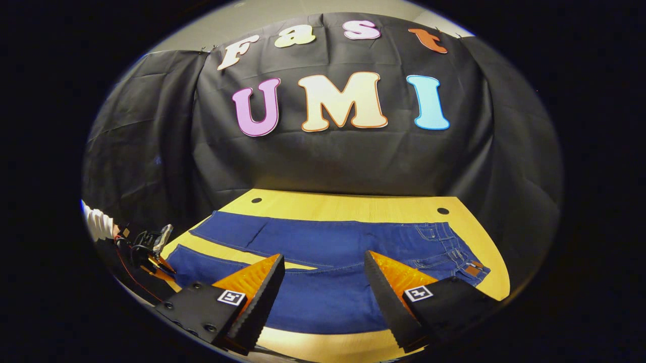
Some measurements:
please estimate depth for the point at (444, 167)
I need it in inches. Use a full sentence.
The estimated depth of the point at (444, 167) from the camera is 23.0 inches.
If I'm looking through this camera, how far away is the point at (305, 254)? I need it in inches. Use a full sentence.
Relative to the camera, the point at (305, 254) sits at a depth of 15.7 inches.
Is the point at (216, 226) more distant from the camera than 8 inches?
Yes
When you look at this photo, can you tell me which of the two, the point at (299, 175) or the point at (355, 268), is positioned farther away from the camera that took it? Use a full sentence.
Looking at the point at (299, 175) and the point at (355, 268), the one further back is the point at (299, 175).
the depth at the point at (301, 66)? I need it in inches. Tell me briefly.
The point at (301, 66) sits 21.8 inches from the camera.
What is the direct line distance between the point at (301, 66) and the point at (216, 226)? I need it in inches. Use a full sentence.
Between the point at (301, 66) and the point at (216, 226), the distance is 34.7 inches.
